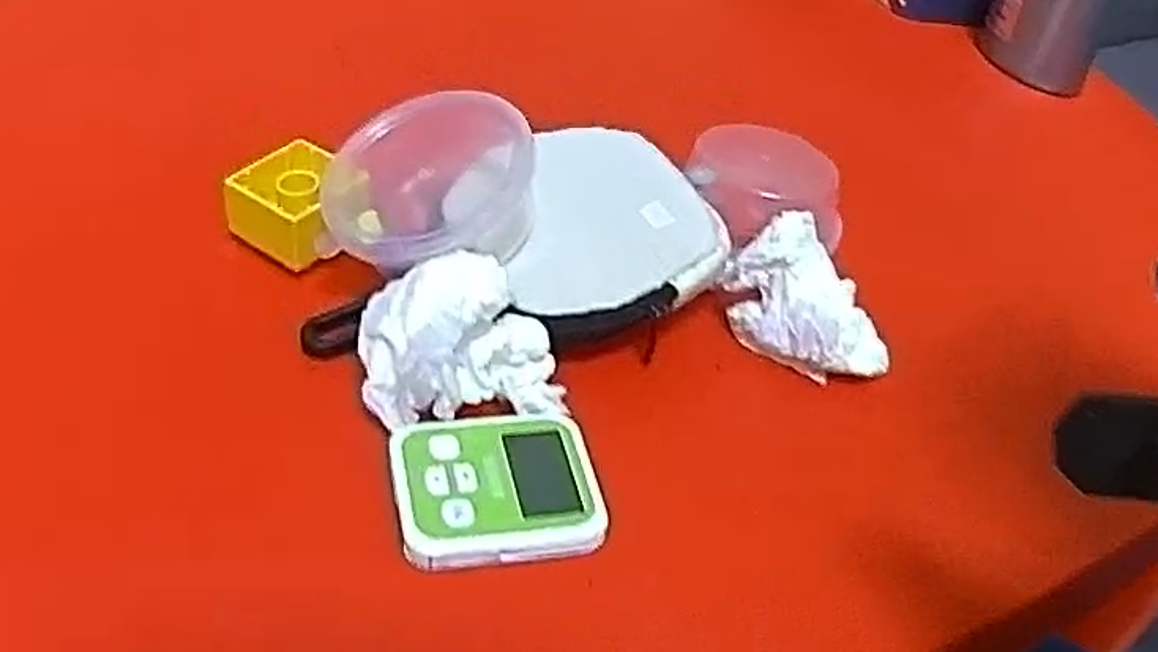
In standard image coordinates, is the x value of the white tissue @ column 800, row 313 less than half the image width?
no
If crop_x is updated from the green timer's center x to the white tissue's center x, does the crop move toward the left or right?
right
